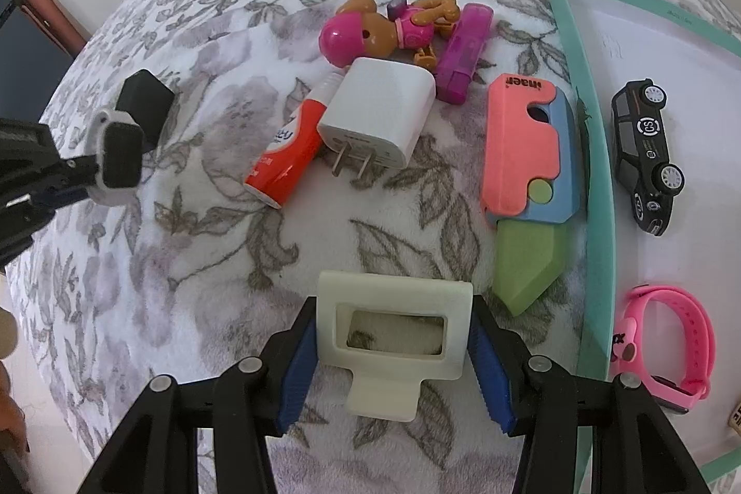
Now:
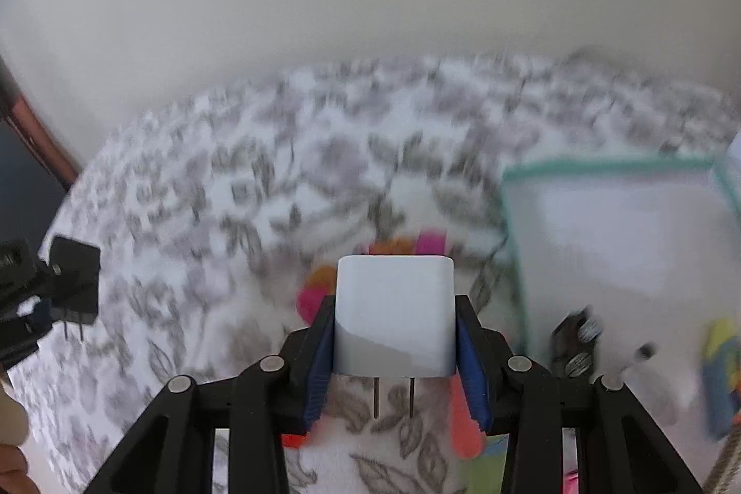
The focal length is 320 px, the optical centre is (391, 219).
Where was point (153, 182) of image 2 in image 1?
[176, 4]
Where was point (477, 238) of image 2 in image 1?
[526, 21]
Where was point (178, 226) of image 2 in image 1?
[197, 22]
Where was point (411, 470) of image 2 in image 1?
[431, 245]
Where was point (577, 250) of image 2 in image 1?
[628, 58]
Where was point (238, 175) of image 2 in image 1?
out of view
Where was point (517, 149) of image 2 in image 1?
out of view
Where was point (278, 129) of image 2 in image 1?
out of view
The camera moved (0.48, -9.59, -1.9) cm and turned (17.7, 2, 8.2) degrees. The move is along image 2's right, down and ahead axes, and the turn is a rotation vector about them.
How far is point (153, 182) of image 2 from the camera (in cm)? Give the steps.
Match in image 1: (176, 4)
Lens distortion: too large to triangulate
Estimated depth ≈ 35.7 cm
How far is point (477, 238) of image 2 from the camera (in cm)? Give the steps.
Match in image 1: (526, 21)
Lens distortion: too large to triangulate
Estimated depth ≈ 21.9 cm
